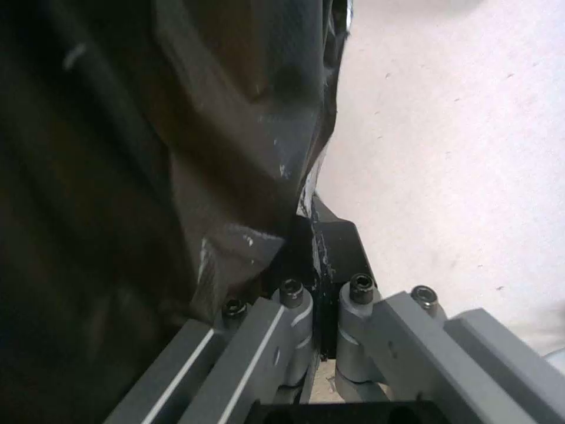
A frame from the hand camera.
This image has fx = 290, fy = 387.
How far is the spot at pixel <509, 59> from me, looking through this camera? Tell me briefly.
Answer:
Depth: 308 mm.
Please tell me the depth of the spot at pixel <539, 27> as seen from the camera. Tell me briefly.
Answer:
Around 284 mm.
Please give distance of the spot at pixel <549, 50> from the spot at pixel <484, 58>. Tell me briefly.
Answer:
Close to 55 mm.
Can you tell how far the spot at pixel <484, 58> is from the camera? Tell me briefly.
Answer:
Around 322 mm.
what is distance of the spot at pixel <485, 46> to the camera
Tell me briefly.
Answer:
I'd estimate 318 mm.
